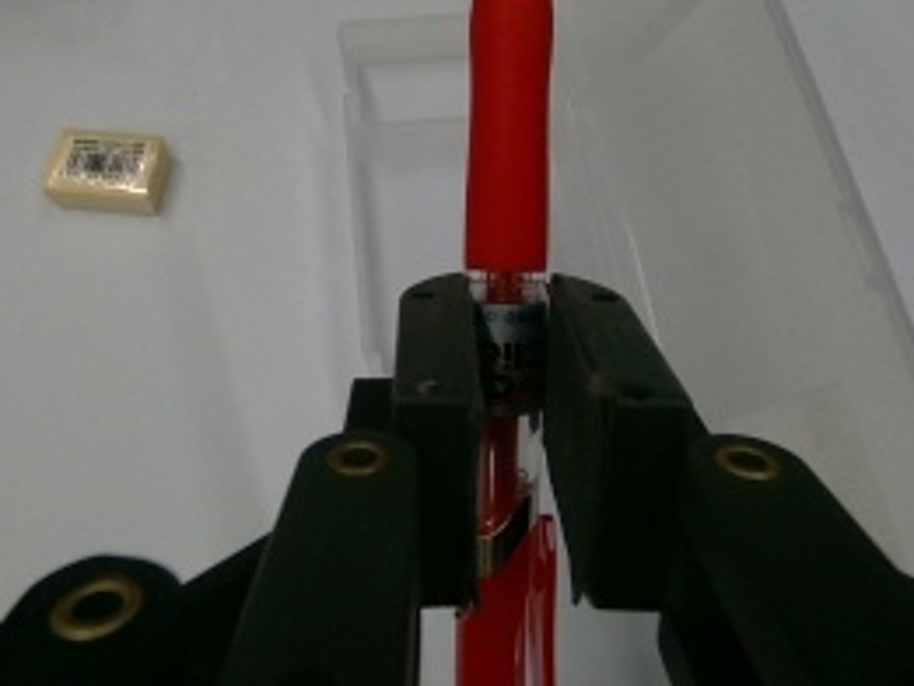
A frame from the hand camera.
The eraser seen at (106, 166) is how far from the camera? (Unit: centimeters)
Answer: It's roughly 22.8 centimeters from the lens.
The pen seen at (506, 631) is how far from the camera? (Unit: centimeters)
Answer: It's roughly 8.9 centimeters from the lens.
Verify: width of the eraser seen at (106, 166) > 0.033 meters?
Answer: nope
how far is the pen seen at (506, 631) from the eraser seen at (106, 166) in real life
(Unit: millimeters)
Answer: Roughly 191 millimeters in a straight line.
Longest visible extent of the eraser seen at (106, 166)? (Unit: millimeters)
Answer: I'd say 34 millimeters.
